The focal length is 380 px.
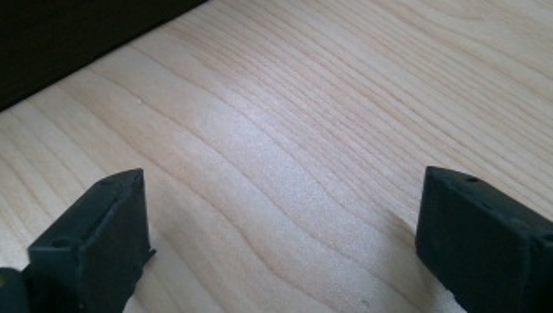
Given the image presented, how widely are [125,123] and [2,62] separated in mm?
39

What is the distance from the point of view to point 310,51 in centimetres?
14.0

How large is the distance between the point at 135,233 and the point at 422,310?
0.236 ft

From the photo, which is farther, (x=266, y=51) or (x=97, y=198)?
(x=266, y=51)

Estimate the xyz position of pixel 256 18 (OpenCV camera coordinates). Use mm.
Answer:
(-8, -54, 148)

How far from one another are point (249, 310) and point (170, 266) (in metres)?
0.023

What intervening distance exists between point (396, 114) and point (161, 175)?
0.254 feet

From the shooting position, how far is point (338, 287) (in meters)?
0.098

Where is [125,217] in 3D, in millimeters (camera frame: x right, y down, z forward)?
(-31, 12, 75)

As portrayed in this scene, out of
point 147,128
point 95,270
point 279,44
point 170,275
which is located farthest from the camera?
point 279,44

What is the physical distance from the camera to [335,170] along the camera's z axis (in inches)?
4.55

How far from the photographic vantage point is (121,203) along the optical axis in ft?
0.239

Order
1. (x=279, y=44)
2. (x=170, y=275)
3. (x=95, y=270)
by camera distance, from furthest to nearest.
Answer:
(x=279, y=44) > (x=170, y=275) > (x=95, y=270)

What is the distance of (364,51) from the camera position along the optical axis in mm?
141

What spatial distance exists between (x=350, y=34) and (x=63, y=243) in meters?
0.123

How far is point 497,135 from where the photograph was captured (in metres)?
0.125

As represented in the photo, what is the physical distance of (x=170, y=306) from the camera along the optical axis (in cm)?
9.3

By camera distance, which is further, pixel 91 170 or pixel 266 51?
pixel 266 51

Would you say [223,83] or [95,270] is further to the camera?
[223,83]

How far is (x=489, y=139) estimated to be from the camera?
12.4 centimetres

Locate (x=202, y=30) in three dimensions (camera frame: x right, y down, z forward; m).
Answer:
(-0.028, -0.048, 0.144)

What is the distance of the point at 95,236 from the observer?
61 mm

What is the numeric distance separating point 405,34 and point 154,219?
0.113m
